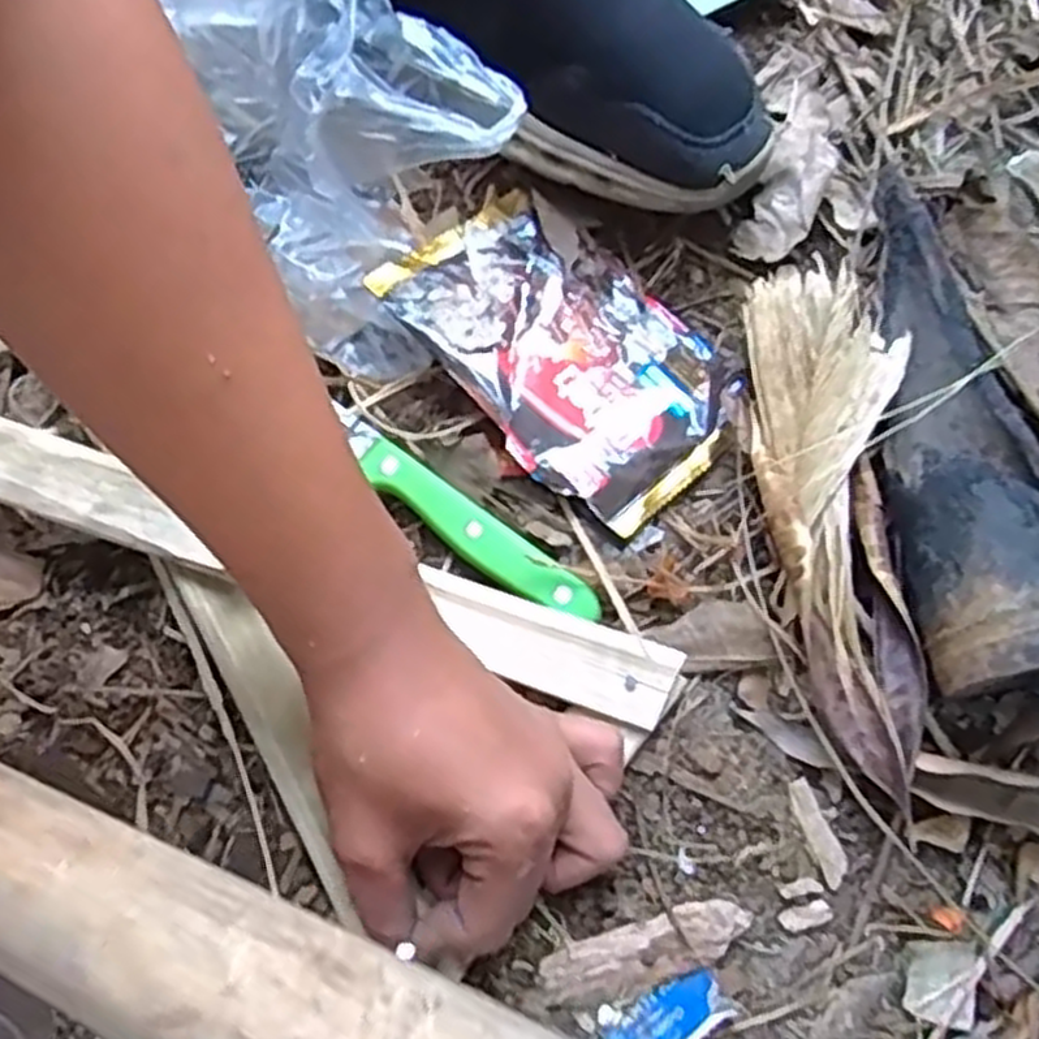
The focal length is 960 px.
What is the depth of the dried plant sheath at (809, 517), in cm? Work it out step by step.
Edge pixels: (844, 267), (865, 775)
Physical size: about 19.9 cm
Size in pixels = sqrt((865 - 844)^2 + (775 - 267)^2) = 508 px
Depth = focal length * physical size / size in pixels = 960 * 19.9 / 508 = 37.6 cm
